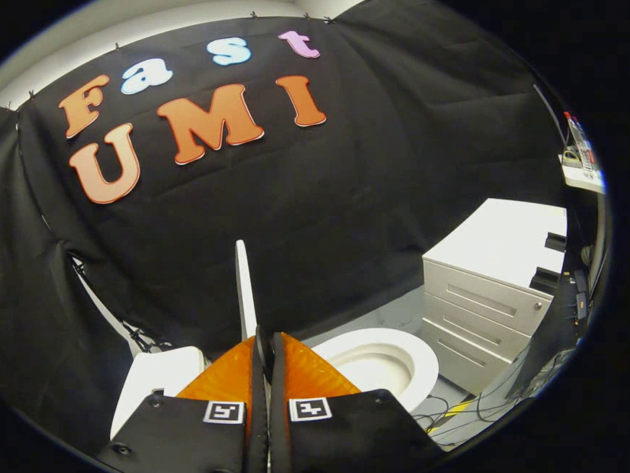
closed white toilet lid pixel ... not in this picture
seat pixel ... (418,359)
